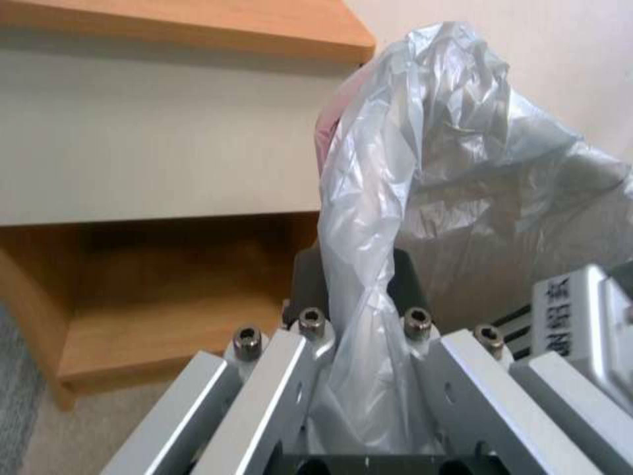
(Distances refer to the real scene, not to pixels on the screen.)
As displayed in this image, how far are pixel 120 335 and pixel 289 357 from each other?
1.671 feet

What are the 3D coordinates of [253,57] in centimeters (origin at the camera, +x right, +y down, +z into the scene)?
(-5.6, -12.0, 28.8)

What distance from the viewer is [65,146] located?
29.0cm

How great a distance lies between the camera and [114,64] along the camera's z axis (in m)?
0.27

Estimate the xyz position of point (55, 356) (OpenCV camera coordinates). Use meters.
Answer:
(-0.356, 0.124, 0.438)

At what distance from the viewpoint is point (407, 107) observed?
0.11m

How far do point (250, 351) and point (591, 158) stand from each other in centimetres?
16.4

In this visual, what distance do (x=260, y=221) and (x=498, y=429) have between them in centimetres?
65.9

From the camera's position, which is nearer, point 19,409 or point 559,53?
point 19,409

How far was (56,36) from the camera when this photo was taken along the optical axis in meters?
0.24

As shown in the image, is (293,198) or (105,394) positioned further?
(105,394)

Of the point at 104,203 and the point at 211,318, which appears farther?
the point at 211,318

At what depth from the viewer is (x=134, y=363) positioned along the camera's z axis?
470 millimetres

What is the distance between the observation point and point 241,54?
0.932ft

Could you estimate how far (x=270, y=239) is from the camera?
675 mm

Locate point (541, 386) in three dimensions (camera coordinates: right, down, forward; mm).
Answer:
(53, 27, 76)

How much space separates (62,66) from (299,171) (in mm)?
221

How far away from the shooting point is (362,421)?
0.09 meters

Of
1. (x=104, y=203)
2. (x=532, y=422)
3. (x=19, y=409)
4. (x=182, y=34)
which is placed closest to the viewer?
(x=532, y=422)

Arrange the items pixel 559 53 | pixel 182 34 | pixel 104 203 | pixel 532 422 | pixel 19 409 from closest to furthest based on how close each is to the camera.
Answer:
pixel 532 422 → pixel 182 34 → pixel 104 203 → pixel 19 409 → pixel 559 53

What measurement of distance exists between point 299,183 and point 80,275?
0.41m

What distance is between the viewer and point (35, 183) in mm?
300

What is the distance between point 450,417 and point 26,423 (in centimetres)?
61.2
